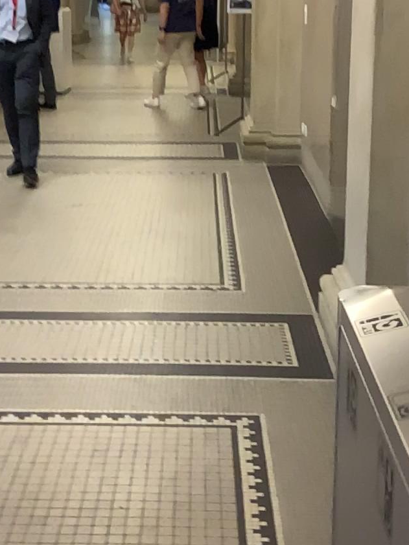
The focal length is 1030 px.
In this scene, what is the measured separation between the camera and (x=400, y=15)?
3.66 metres

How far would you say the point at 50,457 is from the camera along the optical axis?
3268mm

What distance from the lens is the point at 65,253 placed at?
4.96m

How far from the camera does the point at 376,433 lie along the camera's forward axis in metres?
1.34

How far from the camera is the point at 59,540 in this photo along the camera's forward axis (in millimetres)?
2829

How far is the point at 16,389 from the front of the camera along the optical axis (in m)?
3.81

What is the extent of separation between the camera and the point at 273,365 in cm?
408
